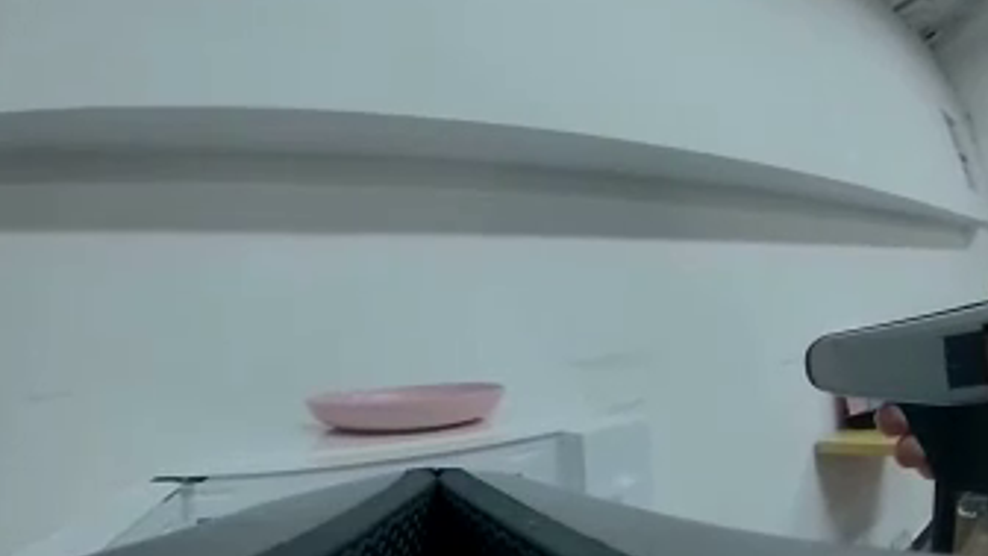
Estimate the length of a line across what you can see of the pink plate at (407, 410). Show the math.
True size ≈ 20.1 cm
Edges: (316, 415), (498, 403)
Size in pixels = √((498 - 316)² + (415 - 403)²) = 182 px
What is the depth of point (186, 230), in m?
0.73
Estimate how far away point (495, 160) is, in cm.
89.8
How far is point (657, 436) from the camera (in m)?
0.86
